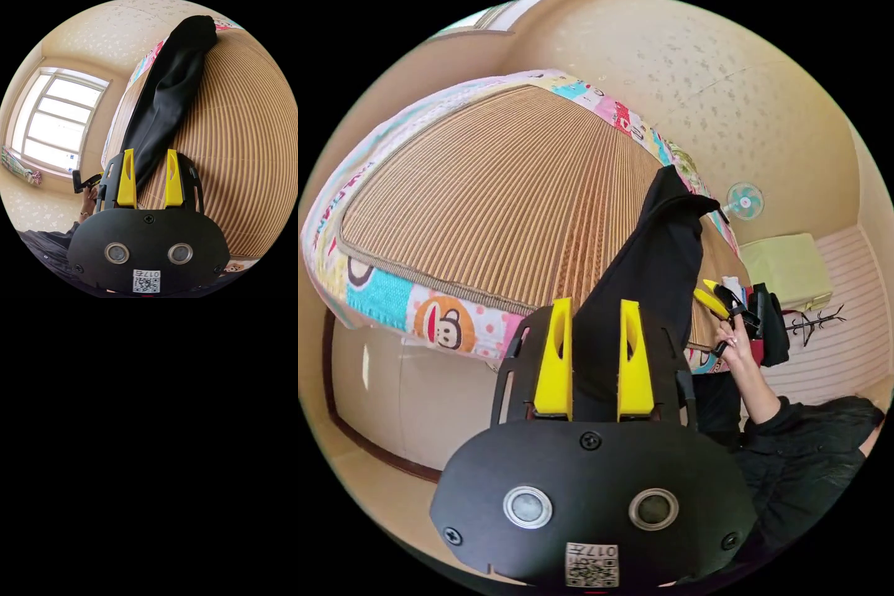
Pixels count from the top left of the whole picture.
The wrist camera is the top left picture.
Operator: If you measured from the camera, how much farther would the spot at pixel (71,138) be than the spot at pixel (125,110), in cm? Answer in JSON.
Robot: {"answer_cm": 47.7}
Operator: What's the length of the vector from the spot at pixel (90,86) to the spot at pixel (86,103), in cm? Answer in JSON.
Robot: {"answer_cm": 38.1}
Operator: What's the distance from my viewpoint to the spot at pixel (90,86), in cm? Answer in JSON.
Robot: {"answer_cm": 111.6}
